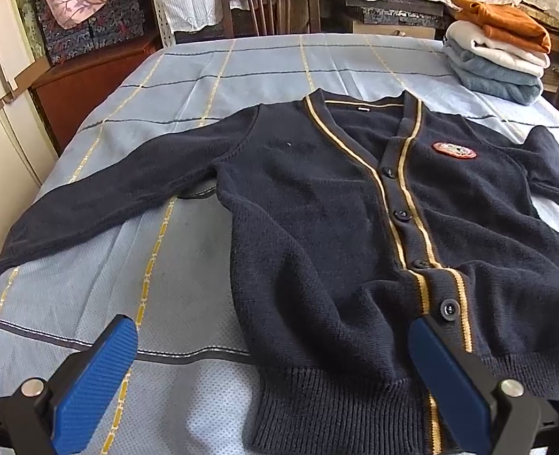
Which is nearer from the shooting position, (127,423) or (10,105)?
(127,423)

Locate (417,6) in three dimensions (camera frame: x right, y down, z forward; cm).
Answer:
(53.0, -84.1, 96.9)

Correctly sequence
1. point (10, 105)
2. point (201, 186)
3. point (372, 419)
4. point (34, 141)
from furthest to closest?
point (34, 141)
point (10, 105)
point (201, 186)
point (372, 419)

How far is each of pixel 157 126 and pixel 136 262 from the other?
0.762 feet

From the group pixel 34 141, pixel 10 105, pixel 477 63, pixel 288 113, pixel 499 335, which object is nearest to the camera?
pixel 499 335

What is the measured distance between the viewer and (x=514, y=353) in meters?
0.180

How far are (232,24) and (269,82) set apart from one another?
0.736 metres

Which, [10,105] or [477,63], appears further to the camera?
[10,105]

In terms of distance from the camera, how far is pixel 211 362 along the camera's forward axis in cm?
19.9

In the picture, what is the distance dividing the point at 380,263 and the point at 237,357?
128mm

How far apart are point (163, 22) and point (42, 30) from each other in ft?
2.110

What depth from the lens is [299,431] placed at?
166mm

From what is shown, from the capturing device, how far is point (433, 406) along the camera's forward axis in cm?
16.4

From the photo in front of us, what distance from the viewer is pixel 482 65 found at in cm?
45.1

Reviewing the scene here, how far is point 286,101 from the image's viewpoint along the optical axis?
17.70 inches

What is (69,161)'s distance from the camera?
377mm

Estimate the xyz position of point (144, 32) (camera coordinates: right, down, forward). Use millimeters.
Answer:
(-556, -804, 1107)

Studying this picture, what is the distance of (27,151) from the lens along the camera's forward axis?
3.604 ft

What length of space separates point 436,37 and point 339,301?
134.6 centimetres

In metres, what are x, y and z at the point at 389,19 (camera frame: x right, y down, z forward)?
(0.425, -0.793, 1.025)

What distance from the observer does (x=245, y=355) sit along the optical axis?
202 mm

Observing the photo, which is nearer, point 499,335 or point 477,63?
point 499,335

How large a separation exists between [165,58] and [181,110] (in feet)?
0.983
